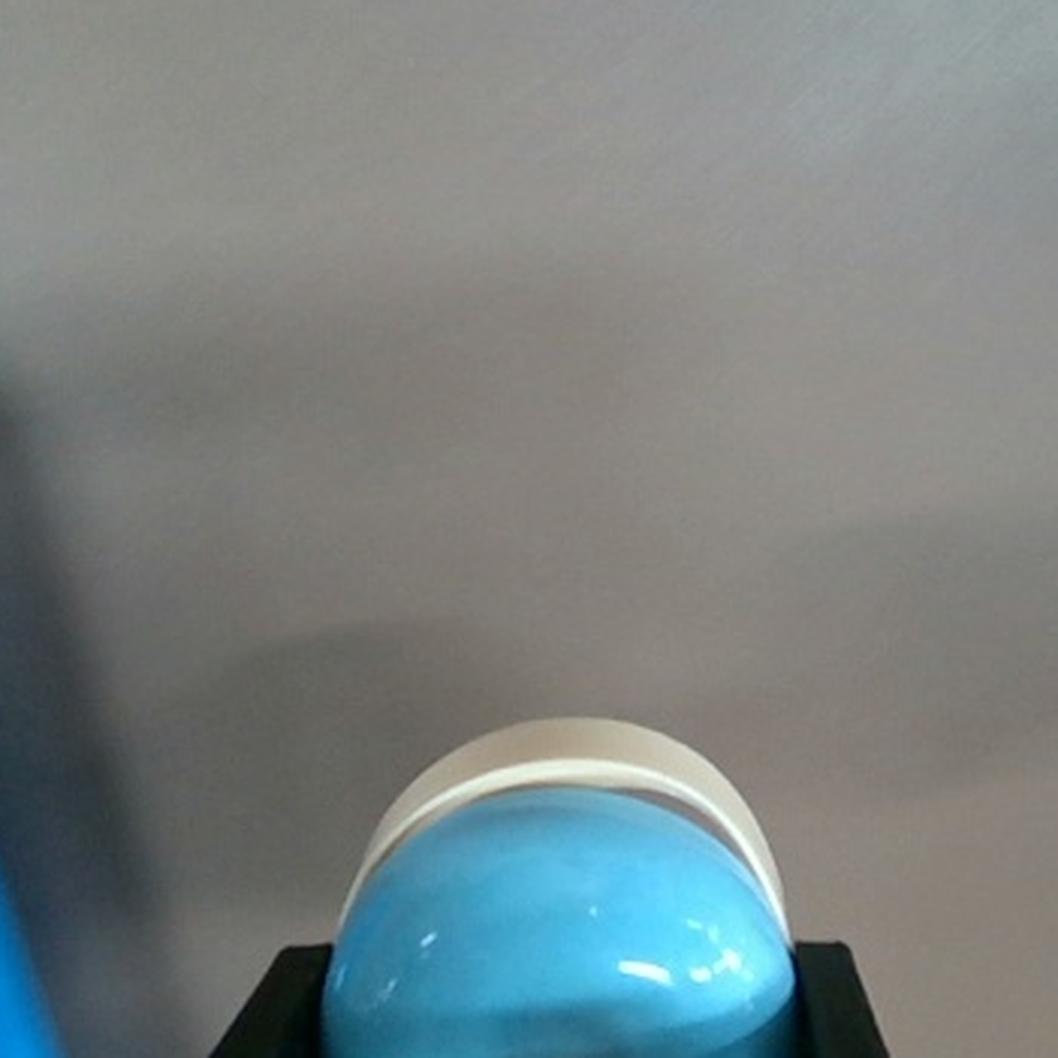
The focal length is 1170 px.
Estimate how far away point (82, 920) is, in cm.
27.0
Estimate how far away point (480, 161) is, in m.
0.225
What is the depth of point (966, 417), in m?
0.245
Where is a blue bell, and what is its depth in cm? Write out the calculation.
Pixel: (559, 1032)
Endpoints: (324, 996), (794, 996)
Span in the image = 794 - 324 = 470 px
True span ≈ 5.4 cm
Distance = focal length * true span / span in the image = 1170 * 5.4 / 470 = 13.4 cm
